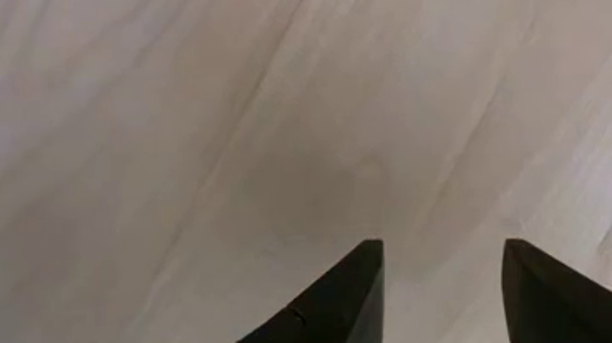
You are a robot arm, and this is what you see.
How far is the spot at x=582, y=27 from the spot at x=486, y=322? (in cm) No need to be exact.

8 centimeters or so.

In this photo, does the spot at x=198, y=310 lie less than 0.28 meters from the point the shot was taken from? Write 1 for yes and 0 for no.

1

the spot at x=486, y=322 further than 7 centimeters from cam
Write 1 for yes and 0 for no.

1

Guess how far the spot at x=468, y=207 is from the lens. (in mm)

About 130 millimeters.

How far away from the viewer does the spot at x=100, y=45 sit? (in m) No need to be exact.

Approximately 0.12 meters.

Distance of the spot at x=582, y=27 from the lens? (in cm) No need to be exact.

It's 12 centimeters away.

